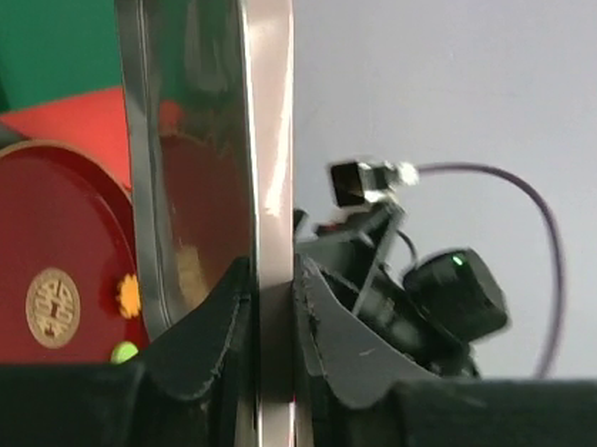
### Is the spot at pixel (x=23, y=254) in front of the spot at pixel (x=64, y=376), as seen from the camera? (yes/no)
no

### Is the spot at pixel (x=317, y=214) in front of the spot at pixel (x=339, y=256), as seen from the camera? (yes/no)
no

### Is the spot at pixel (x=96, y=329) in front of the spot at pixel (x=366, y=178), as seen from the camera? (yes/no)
no

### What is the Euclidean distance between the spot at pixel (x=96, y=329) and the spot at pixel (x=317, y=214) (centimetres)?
41.9

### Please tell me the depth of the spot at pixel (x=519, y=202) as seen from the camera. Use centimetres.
80.8

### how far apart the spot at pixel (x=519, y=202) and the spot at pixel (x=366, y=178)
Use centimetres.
41.4

